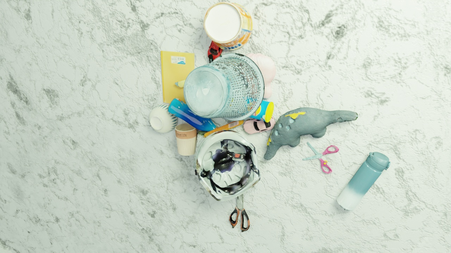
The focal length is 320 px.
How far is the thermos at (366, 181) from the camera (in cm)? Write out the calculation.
Opposite edges: (383, 154), (343, 208)
True size across the view ≈ 22.0 cm
Size in pixels = √((383 - 343)² + (208 - 154)²) = 67 px
Depth = focal length × true size / size in pixels = 320 × 22.0 / 67 = 105.1 cm
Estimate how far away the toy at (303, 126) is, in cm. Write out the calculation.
Opposite edges: (263, 156), (357, 115)
True size across the view ≈ 33.8 cm
Size in pixels = √((357 - 263)² + (156 - 115)²) = 103 px
Depth = focal length × true size / size in pixels = 320 × 33.8 / 103 = 105.0 cm
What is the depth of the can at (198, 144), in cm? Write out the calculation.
Opposite edges: (199, 130), (195, 162)
True size across the view ≈ 12.2 cm
Size in pixels = √((199 - 195)² + (162 - 130)²) = 32 px
Depth = focal length × true size / size in pixels = 320 × 12.2 / 32 = 122.0 cm
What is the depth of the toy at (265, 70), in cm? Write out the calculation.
Opposite edges: (251, 53), (269, 97)
True size across the view ≈ 16.0 cm
Size in pixels = √((269 - 251)² + (97 - 53)²) = 48 px
Depth = focal length × true size / size in pixels = 320 × 16.0 / 48 = 106.7 cm
